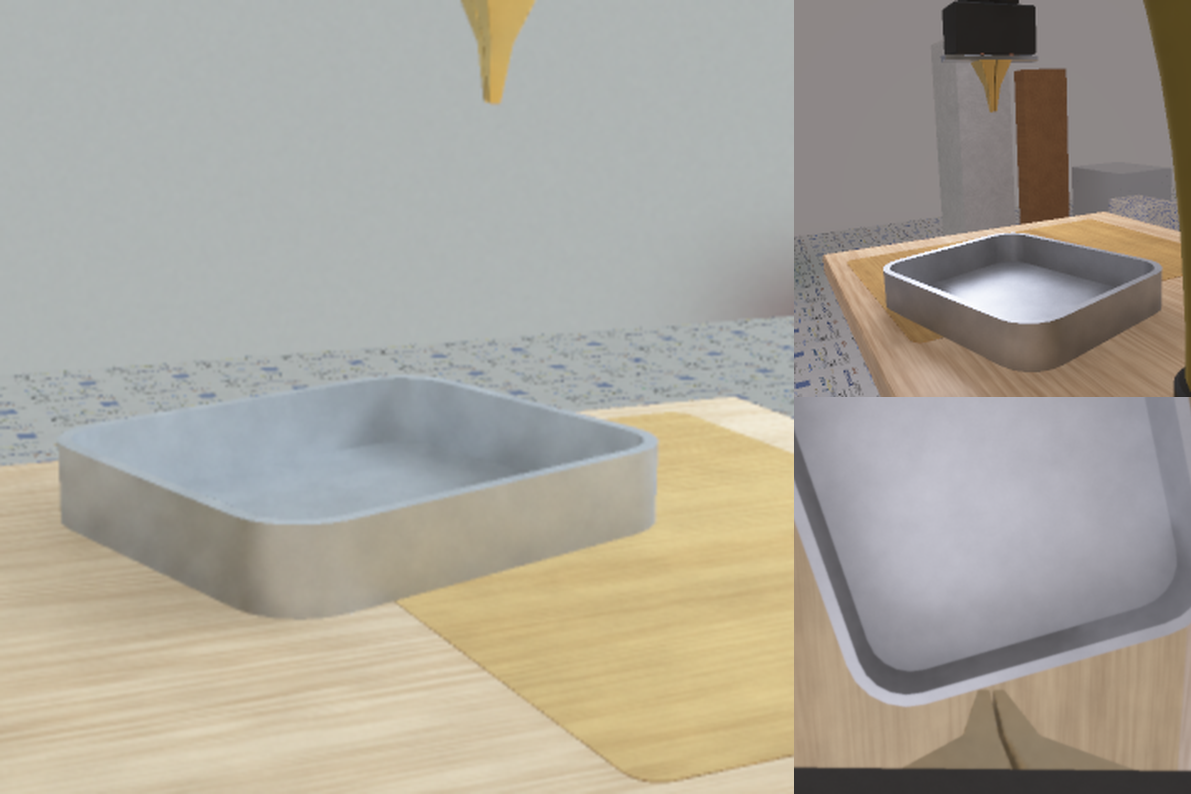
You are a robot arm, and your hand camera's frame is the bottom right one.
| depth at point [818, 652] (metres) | 0.327 |
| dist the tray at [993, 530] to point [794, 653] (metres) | 0.144 |
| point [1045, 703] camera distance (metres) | 0.347 |
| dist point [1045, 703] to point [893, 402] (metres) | 0.204 |
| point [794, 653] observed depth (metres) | 0.325 |
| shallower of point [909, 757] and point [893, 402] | point [893, 402] |
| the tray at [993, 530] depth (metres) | 0.317 |
